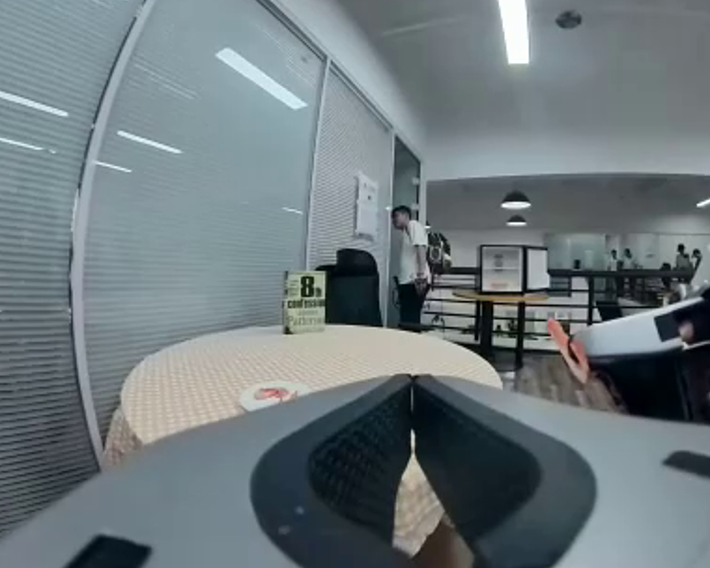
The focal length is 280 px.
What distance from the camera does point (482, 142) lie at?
2.864 m

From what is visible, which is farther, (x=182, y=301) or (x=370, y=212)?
(x=370, y=212)

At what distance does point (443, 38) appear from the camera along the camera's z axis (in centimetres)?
191.4

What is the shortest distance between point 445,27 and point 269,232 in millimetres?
2339

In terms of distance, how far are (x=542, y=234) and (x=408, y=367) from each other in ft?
14.358

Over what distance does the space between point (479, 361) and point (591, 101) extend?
349.1 centimetres

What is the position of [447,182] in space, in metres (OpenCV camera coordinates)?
(1.146, -1.271, 3.242)

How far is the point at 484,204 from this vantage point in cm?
430.7

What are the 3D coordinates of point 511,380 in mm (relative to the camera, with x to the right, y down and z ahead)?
(1275, 850, 2131)

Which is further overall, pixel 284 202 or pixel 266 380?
pixel 284 202

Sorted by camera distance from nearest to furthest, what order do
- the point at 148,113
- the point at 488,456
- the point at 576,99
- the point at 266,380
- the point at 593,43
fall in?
the point at 488,456
the point at 266,380
the point at 148,113
the point at 593,43
the point at 576,99

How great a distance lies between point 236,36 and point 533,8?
226.9cm

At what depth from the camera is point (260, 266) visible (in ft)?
4.483

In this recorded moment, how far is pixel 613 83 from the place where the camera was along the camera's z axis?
1778 millimetres

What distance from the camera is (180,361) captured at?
0.764 meters

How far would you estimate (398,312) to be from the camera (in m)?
2.655

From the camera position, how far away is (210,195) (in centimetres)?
108.9

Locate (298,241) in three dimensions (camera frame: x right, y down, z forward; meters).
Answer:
(-0.320, -0.229, 1.567)

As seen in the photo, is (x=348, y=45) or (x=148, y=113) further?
(x=348, y=45)

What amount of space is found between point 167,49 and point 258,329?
3.837 feet

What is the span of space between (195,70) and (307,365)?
1.197 meters

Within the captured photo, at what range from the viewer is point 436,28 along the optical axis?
1.821 meters

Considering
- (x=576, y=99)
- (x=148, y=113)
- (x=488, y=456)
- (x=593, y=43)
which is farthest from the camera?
(x=576, y=99)
